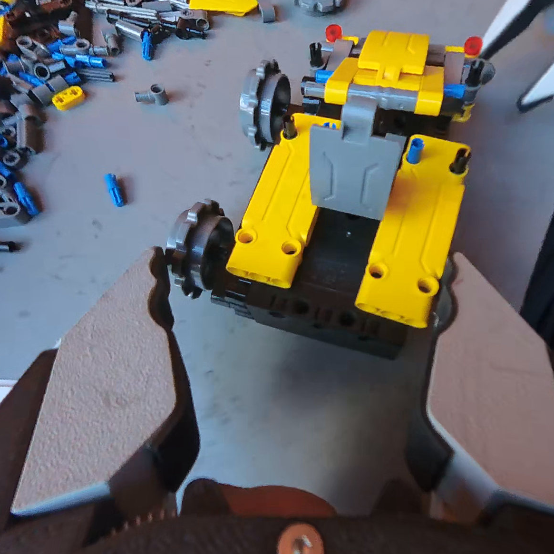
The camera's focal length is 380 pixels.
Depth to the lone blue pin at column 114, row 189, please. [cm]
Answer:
Around 18.6 centimetres.
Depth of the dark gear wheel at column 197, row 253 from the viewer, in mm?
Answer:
Roughly 141 millimetres from the viewpoint.
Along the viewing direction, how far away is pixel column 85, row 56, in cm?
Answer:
Maybe 21.6 centimetres.
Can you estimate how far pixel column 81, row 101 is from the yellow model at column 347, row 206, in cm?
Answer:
Approximately 16.6 centimetres.
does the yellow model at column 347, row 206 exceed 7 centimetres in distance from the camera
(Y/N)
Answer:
Y.
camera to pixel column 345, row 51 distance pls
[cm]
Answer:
The camera is 16.7 centimetres from pixel column 345, row 51.
